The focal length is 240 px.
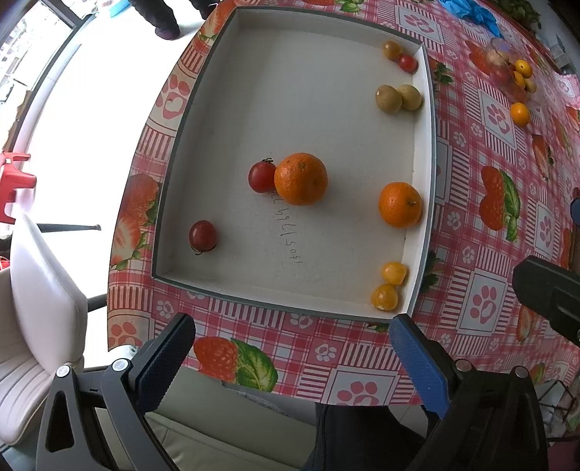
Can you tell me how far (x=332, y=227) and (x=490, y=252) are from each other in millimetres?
195

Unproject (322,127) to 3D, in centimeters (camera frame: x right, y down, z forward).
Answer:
(2.9, -9.9, 19.9)

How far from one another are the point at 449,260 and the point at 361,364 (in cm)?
13.7

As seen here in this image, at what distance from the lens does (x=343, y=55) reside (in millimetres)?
200

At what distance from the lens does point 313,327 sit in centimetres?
20.3

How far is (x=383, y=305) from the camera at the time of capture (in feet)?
0.593

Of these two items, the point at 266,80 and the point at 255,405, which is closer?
the point at 266,80

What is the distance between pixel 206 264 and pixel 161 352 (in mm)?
130

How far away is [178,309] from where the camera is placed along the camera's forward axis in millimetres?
203

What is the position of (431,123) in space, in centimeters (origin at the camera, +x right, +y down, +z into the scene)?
(12.8, -10.4, 17.0)

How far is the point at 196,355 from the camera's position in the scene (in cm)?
20.1

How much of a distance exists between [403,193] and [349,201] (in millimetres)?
48

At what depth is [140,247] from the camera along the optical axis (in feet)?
0.635

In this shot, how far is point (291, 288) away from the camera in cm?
19.9

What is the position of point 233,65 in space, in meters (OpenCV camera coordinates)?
(-0.060, -0.181, 0.199)

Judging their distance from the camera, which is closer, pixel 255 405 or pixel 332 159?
pixel 332 159

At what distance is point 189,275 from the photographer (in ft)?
0.638

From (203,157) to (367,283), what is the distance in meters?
0.187

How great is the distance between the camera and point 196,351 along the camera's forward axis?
0.201 metres

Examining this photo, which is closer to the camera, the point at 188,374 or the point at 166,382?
the point at 166,382

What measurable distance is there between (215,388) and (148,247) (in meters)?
0.666

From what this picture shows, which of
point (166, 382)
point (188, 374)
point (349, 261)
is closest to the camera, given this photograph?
point (166, 382)

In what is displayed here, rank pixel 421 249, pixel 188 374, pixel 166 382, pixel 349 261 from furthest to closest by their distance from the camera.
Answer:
pixel 188 374
pixel 349 261
pixel 421 249
pixel 166 382
